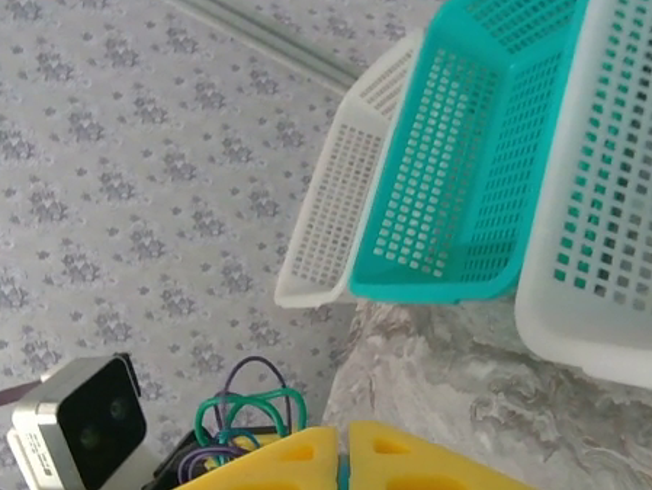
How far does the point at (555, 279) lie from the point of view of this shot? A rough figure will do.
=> about 34 cm
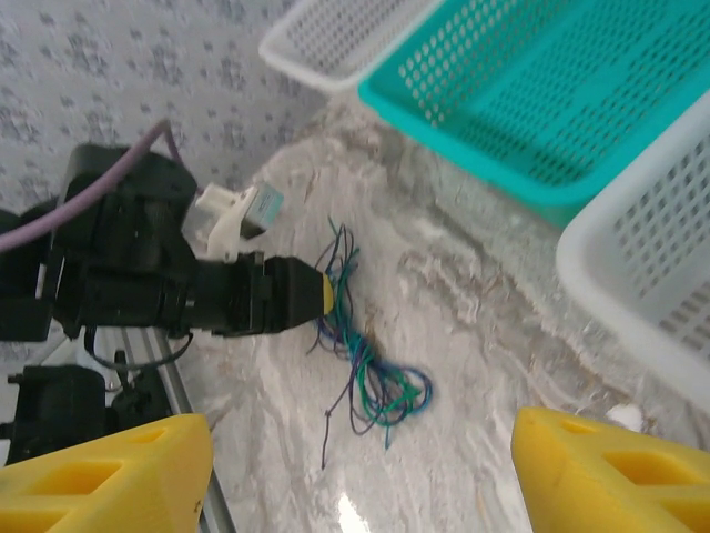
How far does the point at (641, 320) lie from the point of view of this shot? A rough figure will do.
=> about 21 cm
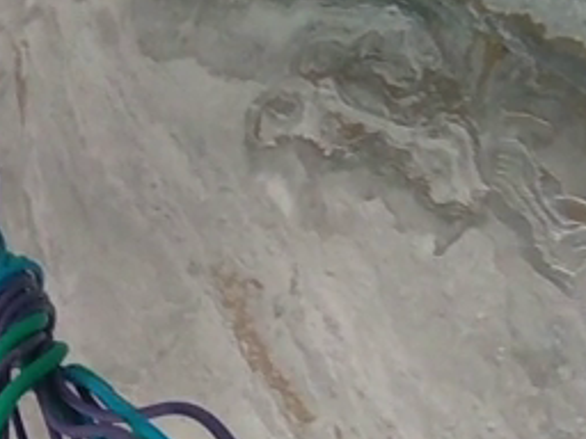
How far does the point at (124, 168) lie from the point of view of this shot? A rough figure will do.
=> about 37 cm
